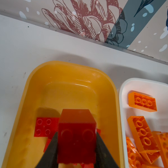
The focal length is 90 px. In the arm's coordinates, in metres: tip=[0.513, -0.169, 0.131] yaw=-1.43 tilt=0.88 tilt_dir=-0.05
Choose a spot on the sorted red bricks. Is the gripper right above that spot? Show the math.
Sorted red bricks: at (44, 129)
Going straight down, the gripper lands at: (75, 136)
Error right in the image ≈ -0.037 m
Error up in the image ≈ 0.003 m
Image right, in the arm's axes = (cos(yaw), sin(yaw)) = (cos(-1.43), sin(-1.43)) = (0.140, -0.990)
Image up, in the arm's axes = (-sin(yaw), cos(yaw)) = (0.990, 0.140)
Move = error right × image right + error up × image up = -0.037 × (0.140, -0.990) + 0.003 × (0.990, 0.140) = (-0.002, 0.037) m
New position = tip + move = (0.513, -0.169) + (-0.002, 0.037) = (0.511, -0.132) m
Length of the move = √((-0.002)² + 0.037²) = 0.037 m
Lined up (within 0.02 m)? 0.037 ≥ 0.02, so no
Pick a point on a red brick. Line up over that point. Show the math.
Red brick: at (76, 117)
Going straight down, the gripper lands at: (75, 136)
Error right in the image ≈ -0.002 m
Error up in the image ≈ 0.015 m
Image right, in the arm's axes = (cos(yaw), sin(yaw)) = (cos(-1.43), sin(-1.43)) = (0.140, -0.990)
Image up, in the arm's axes = (-sin(yaw), cos(yaw)) = (0.990, 0.140)
Move = error right × image right + error up × image up = -0.002 × (0.140, -0.990) + 0.015 × (0.990, 0.140) = (0.015, 0.004) m
New position = tip + move = (0.513, -0.169) + (0.015, 0.004) = (0.528, -0.165) m
Length of the move = √(0.015² + 0.004²) = 0.016 m
Already lined up (within 0.02 m)? 0.016 < 0.02, so yes
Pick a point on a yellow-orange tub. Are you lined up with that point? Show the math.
Yellow-orange tub: at (73, 67)
Going straight down, the gripper lands at: (75, 136)
Error right in the image ≈ 0.008 m (as if seen from straight overhead; perspective puts the point's pixel left of the landing spot)
Error up in the image ≈ 0.107 m
Image right, in the arm's axes = (cos(yaw), sin(yaw)) = (cos(-1.43), sin(-1.43)) = (0.140, -0.990)
Image up, in the arm's axes = (-sin(yaw), cos(yaw)) = (0.990, 0.140)
Move = error right × image right + error up × image up = 0.008 × (0.140, -0.990) + 0.107 × (0.990, 0.140) = (0.107, 0.007) m
New position = tip + move = (0.513, -0.169) + (0.107, 0.007) = (0.620, -0.162) m
Length of the move = √(0.107² + 0.007²) = 0.107 m
Lined up (within 0.02 m)? 0.107 ≥ 0.02, so no
